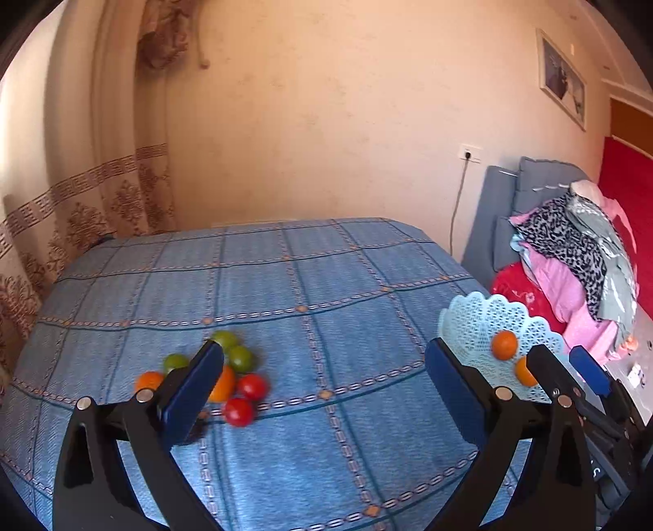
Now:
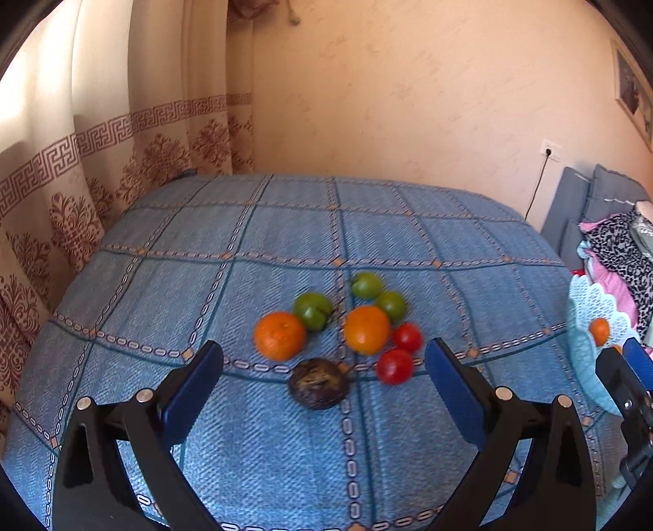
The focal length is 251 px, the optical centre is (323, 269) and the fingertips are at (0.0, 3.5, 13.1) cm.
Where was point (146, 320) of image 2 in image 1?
[73, 381]
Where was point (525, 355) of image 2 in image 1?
[393, 390]
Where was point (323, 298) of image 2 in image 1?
[180, 359]
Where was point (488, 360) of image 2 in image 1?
[343, 400]
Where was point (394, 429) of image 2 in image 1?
[241, 463]
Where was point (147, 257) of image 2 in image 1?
[71, 328]
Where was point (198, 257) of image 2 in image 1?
[106, 325]
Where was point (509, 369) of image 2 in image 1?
[370, 406]
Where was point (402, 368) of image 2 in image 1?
[244, 414]
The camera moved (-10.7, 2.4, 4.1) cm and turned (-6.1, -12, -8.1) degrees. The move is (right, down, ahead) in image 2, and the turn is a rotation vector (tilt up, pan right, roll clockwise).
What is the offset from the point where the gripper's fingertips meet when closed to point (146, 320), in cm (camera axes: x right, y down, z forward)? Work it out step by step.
Match in image 1: (73, 381)
Lens distortion: too large to triangulate
Estimated depth ≈ 19.6 cm
Right of the camera ≈ -17.2 cm
Down from the camera ≈ 4.9 cm
From the fingertips = (right, down, depth) - fingertips = (-17.2, 4.9, 19.6) - (0.0, 3.5, 13.1) = (-17.2, 1.4, 6.5) cm
Between the fingers? no
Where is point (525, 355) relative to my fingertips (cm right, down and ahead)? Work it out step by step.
Match in image 1: (393, 390)
Lens distortion: too large to triangulate
Estimated depth ≈ 18.7 cm
Right of the camera ≈ 21.1 cm
Down from the camera ≈ 8.9 cm
From the fingertips = (right, down, depth) - fingertips = (21.1, 8.9, 18.7) - (0.0, 3.5, 13.1) = (21.1, 5.4, 5.6) cm
Between the fingers? no
